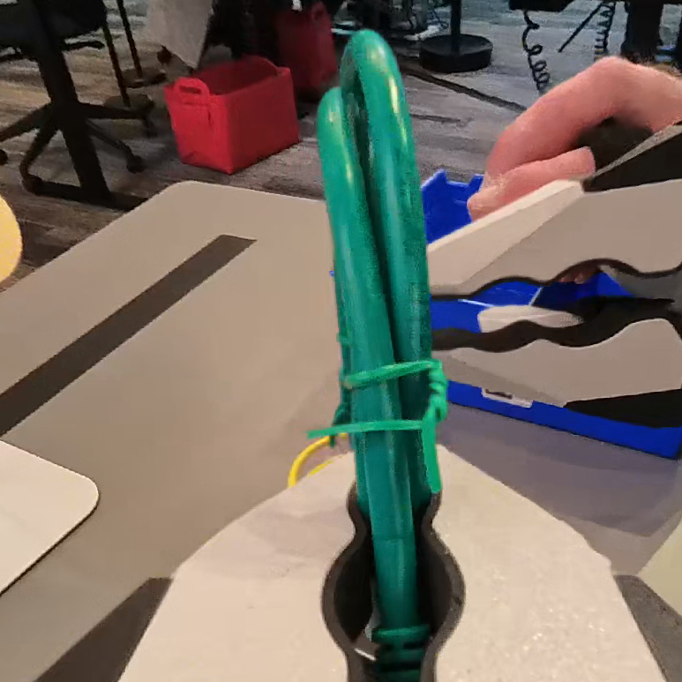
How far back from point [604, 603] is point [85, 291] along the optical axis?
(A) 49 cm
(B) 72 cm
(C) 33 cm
B
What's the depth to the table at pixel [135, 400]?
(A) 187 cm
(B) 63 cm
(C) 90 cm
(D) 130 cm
B
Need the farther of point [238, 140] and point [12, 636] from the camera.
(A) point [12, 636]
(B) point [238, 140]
B
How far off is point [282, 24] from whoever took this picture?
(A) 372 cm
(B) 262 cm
A
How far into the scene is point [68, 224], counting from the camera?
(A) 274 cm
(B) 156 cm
A
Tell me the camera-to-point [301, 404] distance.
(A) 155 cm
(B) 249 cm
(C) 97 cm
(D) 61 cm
D
